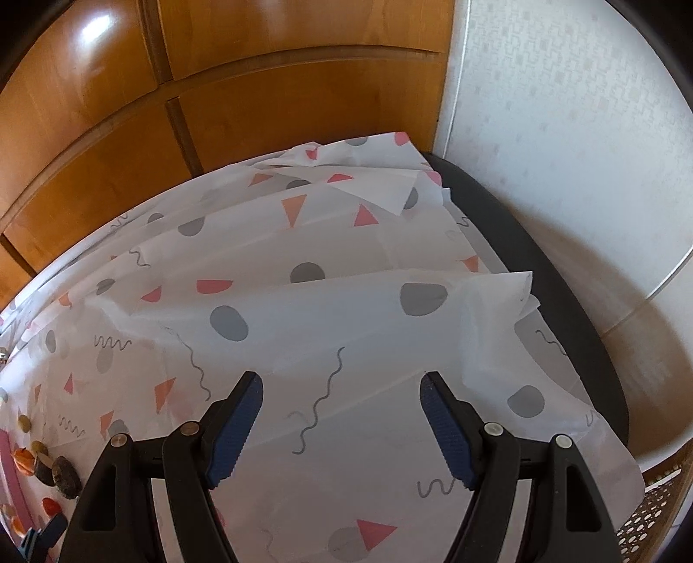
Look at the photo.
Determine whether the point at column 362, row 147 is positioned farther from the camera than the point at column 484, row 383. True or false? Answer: True.
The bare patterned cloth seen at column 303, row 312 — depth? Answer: 17.5 centimetres.
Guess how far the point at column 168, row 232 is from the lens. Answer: 22.2 centimetres.
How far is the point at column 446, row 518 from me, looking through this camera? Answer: 13.0 centimetres.
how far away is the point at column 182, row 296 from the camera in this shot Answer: 21.2 centimetres.
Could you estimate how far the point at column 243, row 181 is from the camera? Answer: 29.6 centimetres.
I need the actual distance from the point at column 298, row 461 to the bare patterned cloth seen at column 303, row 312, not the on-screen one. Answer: 10.4 centimetres.
